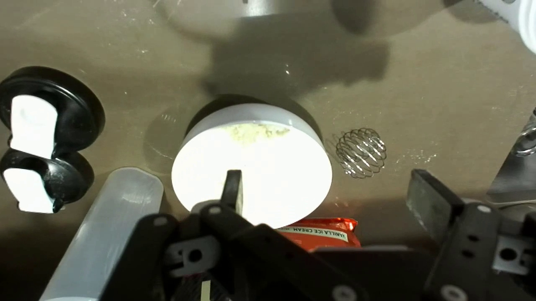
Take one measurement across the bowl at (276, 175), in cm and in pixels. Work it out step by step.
Physical size: about 15.3 cm
Edge pixels: (180, 147), (331, 178)
Apparent size = sqrt((331 - 180)^2 + (178 - 147)^2) = 154 px
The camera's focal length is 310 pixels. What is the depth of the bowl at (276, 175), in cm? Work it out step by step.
Distance from the camera = focal length * physical size / apparent size = 310 * 15.3 / 154 = 30.8 cm
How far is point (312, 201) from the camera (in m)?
0.340
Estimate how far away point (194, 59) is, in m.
0.299
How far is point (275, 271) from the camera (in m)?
0.080
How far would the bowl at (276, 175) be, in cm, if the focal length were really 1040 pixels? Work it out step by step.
Distance from the camera = focal length * physical size / apparent size = 1040 * 15.3 / 154 = 103.3 cm
